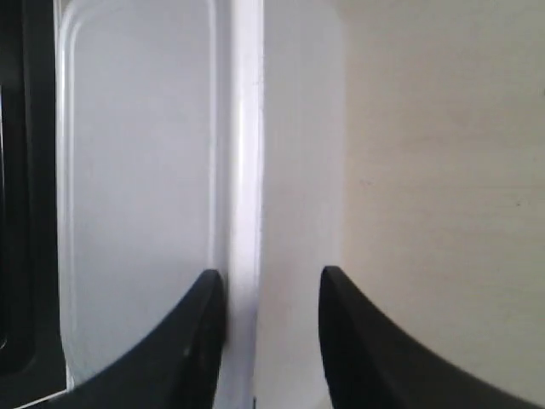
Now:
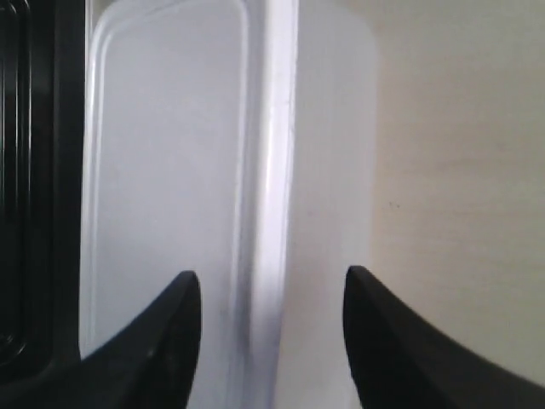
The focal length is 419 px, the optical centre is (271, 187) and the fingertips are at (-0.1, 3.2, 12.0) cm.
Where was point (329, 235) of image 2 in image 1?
[302, 218]
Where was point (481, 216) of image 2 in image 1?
[445, 190]
